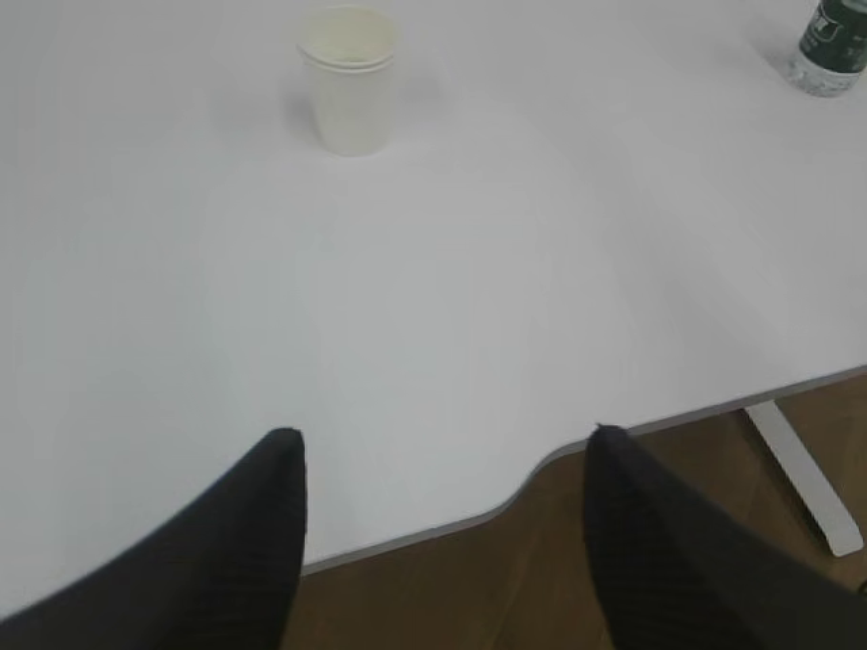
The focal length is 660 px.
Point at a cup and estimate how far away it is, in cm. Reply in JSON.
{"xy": [350, 79], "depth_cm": 45.1}
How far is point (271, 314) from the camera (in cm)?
42.1
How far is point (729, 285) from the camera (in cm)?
45.4
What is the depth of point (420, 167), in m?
0.51
